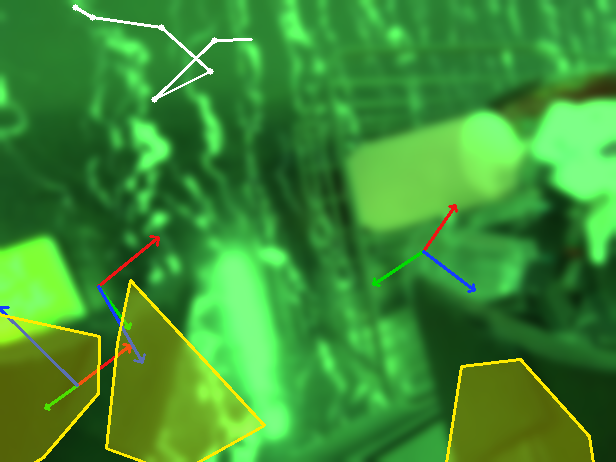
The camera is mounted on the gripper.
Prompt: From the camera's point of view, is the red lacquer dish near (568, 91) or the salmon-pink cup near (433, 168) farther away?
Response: The red lacquer dish.

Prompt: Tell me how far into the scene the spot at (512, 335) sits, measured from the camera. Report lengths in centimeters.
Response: Around 8.8 centimetres.

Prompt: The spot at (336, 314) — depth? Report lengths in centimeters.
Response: Around 36.3 centimetres.

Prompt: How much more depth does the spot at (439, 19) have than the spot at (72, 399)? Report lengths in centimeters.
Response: Around 38.9 centimetres.

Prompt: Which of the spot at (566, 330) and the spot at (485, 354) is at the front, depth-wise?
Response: The spot at (485, 354).

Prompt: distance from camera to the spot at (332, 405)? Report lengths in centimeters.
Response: Around 35.2 centimetres.

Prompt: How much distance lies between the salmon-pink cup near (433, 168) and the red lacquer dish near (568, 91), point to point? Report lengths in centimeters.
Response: Around 20.5 centimetres.

